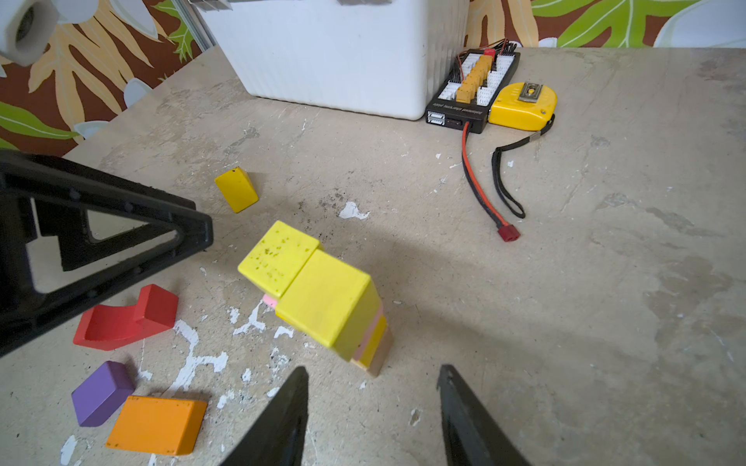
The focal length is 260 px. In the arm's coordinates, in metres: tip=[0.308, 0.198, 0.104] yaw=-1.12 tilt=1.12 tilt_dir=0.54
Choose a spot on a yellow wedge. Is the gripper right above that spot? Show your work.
Yellow wedge: at (237, 189)
Where the gripper would land: (397, 408)
Offset right in the image ≈ -0.164 m
Offset up in the image ≈ 0.197 m
Image right, in the arm's axes = (cos(yaw), sin(yaw)) = (cos(-1.12), sin(-1.12)) = (0.436, -0.900)
Image up, in the arm's axes = (-sin(yaw), cos(yaw)) = (0.900, 0.436)
Move = offset right * image right + offset up * image up = -0.164 * (0.436, -0.900) + 0.197 * (0.900, 0.436) = (0.106, 0.233) m
Target = tip + move = (0.308, 0.198) + (0.106, 0.233) = (0.414, 0.431) m
Distance to move = sqrt(0.106^2 + 0.233^2) = 0.256 m
Lined up (within 0.02 m)? 0.256 >= 0.02, so no
